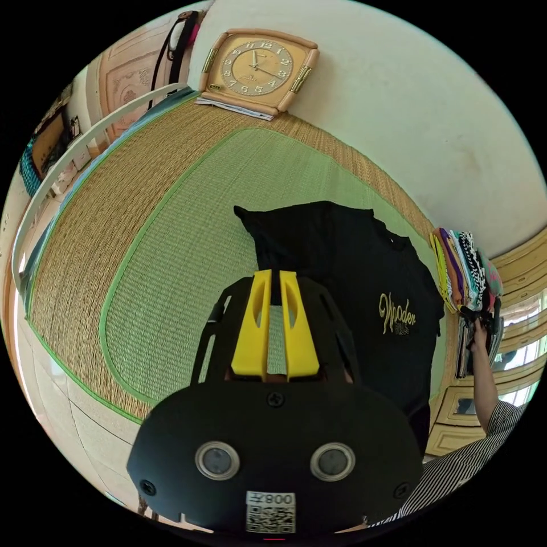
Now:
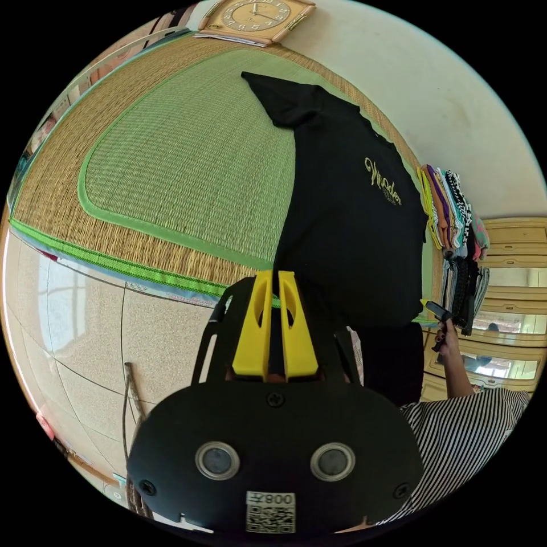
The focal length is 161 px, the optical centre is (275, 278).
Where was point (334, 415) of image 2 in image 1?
on the gripper
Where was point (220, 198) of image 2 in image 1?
hidden
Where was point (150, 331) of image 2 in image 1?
hidden
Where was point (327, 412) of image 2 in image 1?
on the gripper
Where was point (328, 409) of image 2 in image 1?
on the gripper
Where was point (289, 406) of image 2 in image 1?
on the gripper
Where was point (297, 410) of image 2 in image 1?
on the gripper
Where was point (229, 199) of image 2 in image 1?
hidden
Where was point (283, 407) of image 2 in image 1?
on the gripper
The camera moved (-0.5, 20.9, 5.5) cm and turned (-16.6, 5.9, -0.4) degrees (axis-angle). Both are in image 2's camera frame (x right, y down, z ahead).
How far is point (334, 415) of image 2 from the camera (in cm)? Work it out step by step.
Same point in image 1: it moves with the camera, so can't triangulate
Depth by eye ≈ 4.1 cm
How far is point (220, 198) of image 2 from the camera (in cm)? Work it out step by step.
Same point in image 1: hidden, so can't triangulate
Depth by eye ≈ 18.3 cm
